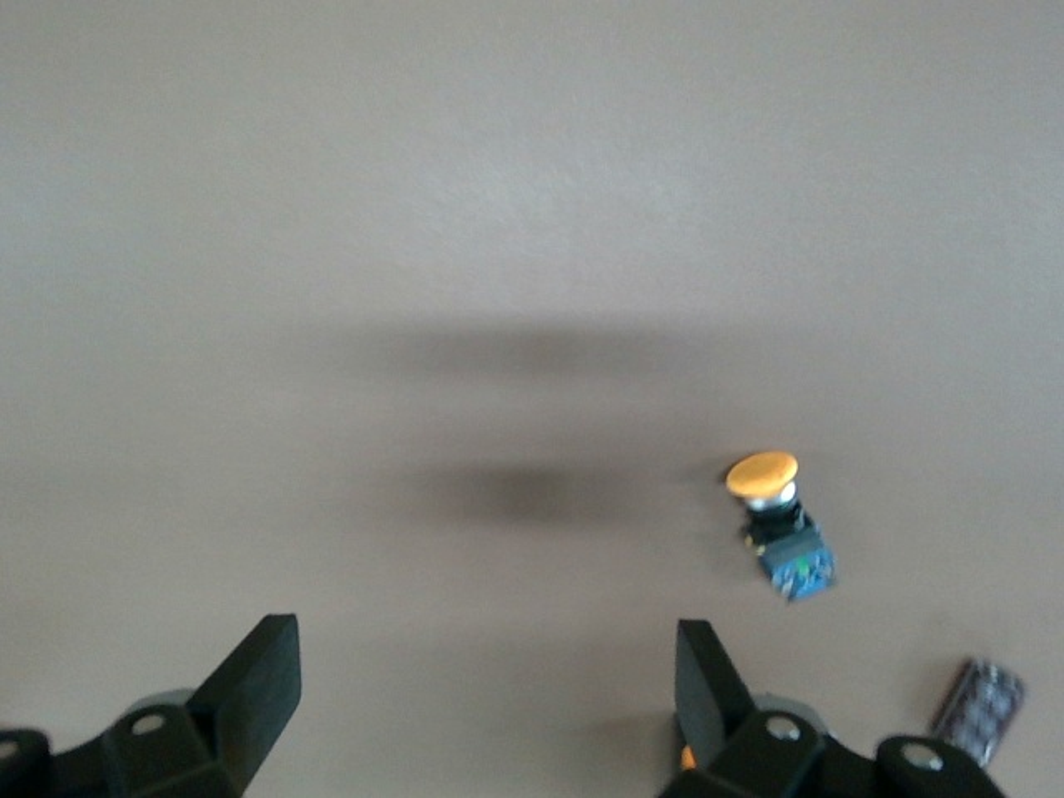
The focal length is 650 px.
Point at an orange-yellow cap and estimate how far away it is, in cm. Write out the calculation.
Pixel: (762, 474)
Endpoints: (728, 478), (797, 471)
Size in the image = √((797 - 728)² + (478 - 471)²) = 69 px
Real size ≈ 3.7 cm
Distance = focal length · real size / size in the image = 650 · 3.7 / 69 = 34.9 cm
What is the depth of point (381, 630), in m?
0.40
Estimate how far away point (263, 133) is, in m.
0.34
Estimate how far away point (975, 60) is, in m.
0.33
